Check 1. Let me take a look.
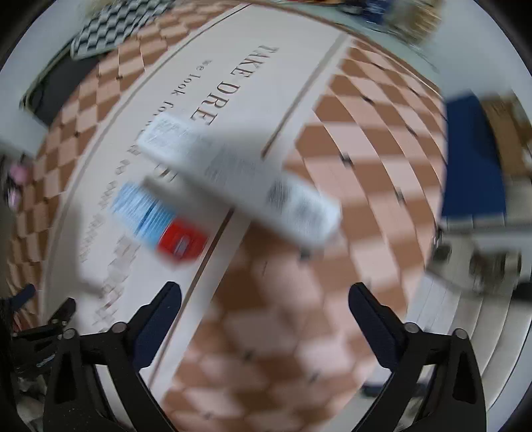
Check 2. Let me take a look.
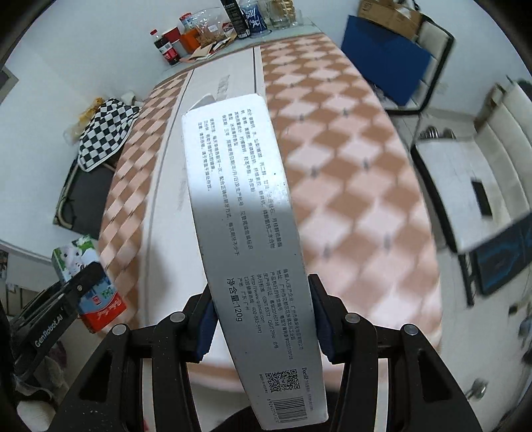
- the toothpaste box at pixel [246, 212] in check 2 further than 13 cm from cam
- no
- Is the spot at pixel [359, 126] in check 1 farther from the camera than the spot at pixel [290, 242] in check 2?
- yes
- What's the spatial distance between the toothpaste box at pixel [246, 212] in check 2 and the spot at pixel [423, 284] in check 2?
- 27.0 cm
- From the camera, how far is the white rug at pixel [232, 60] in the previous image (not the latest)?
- 25.4 cm
